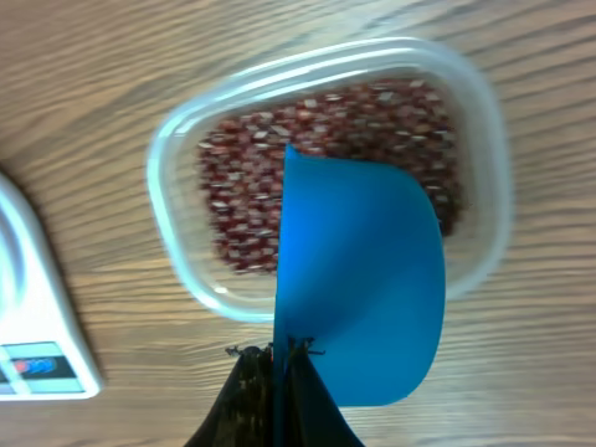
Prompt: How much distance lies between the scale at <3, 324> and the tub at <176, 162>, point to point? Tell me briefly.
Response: 0.231 m or so.

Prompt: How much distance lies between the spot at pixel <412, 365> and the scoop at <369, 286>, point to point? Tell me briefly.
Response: 0.025 m or so.

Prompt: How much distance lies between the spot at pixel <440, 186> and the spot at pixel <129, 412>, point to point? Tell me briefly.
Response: 0.318 m or so.

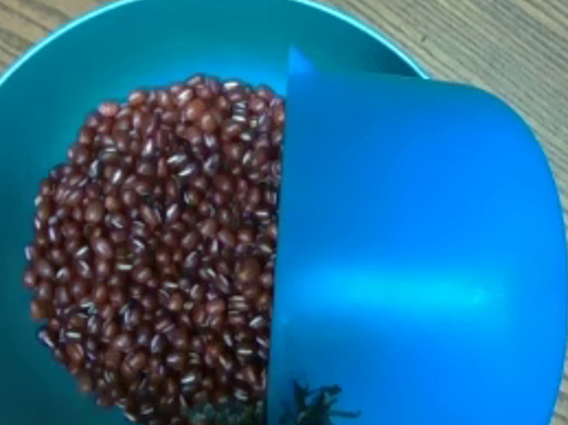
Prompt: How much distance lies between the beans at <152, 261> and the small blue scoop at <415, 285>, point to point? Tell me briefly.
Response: 0.158 m or so.

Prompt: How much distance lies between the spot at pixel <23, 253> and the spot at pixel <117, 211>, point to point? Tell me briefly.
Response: 0.035 m or so.

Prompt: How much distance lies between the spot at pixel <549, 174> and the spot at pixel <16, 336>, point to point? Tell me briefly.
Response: 0.184 m or so.

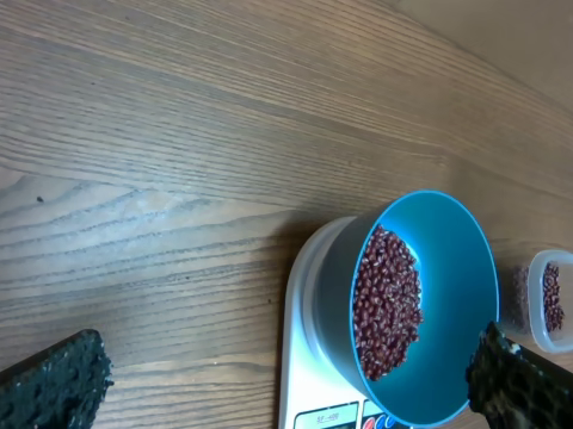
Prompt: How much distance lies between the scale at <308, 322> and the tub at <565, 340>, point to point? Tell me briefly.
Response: 0.377 m or so.

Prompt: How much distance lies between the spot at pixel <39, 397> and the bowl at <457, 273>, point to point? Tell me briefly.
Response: 0.334 m or so.

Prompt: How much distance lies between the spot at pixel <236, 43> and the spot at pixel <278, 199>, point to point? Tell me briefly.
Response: 0.137 m or so.

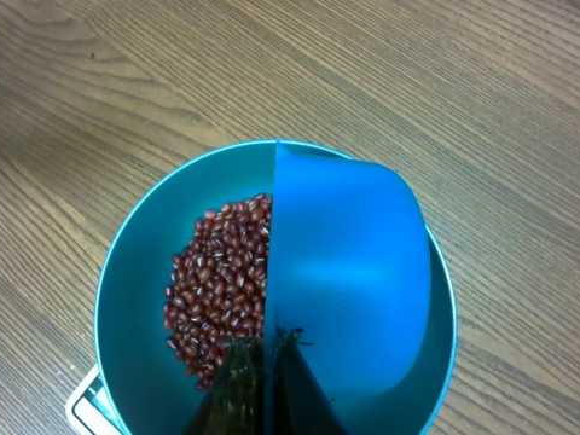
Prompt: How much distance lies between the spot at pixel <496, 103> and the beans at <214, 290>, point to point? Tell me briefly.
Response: 0.252 m or so.

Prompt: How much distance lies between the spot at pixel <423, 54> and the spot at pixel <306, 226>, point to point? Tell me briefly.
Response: 0.265 m or so.

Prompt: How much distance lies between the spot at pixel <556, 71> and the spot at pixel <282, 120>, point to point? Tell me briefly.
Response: 0.215 m or so.

